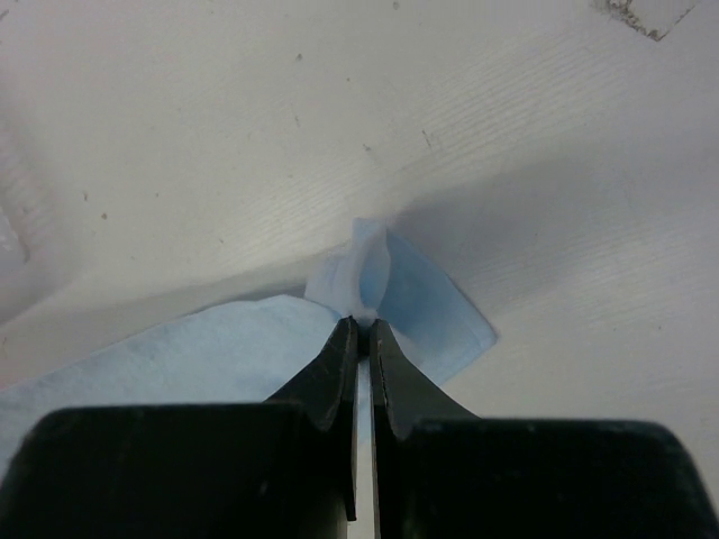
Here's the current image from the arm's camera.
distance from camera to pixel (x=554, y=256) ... 0.29 metres
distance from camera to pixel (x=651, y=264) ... 0.27 metres
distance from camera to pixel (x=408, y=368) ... 0.10 metres
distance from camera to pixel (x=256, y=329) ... 0.38 metres
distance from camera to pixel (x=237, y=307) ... 0.39 metres
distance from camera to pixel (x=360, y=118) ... 0.31 metres
